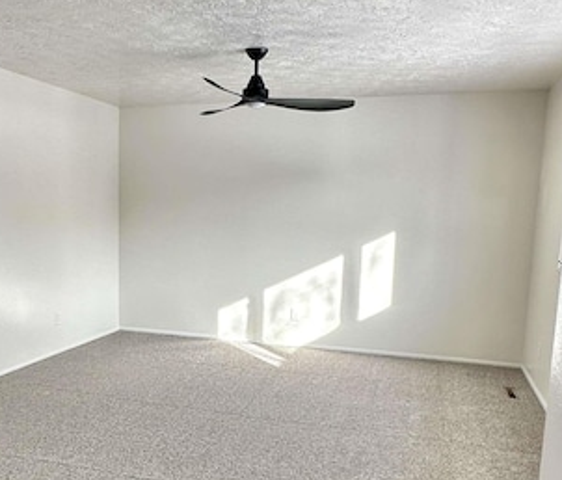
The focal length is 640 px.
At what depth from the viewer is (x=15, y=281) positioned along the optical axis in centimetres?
495

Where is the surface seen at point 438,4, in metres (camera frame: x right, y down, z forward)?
(0.75, -1.15, 3.54)

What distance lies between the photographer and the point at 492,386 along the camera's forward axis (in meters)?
5.29

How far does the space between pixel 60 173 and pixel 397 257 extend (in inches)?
125

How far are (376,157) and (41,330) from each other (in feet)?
11.2

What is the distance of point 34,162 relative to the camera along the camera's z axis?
5185 millimetres

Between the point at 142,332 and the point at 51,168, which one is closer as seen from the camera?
the point at 51,168

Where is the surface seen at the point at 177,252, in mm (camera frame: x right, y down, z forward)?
(-1089, 136, 6620)

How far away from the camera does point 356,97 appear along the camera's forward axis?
20.4 feet

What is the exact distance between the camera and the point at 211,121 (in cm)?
649

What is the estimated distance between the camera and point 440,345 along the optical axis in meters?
6.15

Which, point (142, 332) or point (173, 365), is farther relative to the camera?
point (142, 332)

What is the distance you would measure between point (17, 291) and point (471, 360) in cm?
409

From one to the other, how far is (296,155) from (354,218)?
0.82m

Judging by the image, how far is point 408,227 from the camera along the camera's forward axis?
6184mm

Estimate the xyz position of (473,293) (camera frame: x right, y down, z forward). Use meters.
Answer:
(1.69, 0.51, 6.08)

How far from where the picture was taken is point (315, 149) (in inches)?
249

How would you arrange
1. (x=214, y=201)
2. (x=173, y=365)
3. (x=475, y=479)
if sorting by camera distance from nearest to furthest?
(x=475, y=479)
(x=173, y=365)
(x=214, y=201)

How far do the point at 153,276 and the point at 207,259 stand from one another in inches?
25.1

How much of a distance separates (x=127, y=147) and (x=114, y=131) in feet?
0.71

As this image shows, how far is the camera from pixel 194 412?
4.18m

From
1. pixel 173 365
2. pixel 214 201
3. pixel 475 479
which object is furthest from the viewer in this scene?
pixel 214 201

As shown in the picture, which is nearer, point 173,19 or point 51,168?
point 173,19
